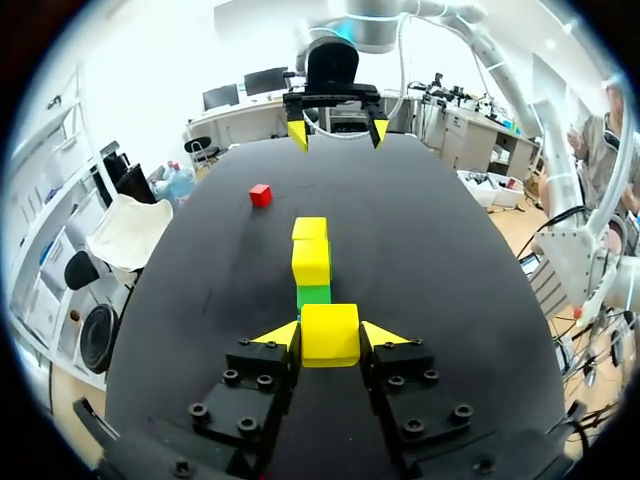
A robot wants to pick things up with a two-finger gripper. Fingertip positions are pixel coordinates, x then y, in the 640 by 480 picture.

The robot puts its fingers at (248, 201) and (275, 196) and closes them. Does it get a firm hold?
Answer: Yes

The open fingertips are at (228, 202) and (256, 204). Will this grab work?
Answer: No

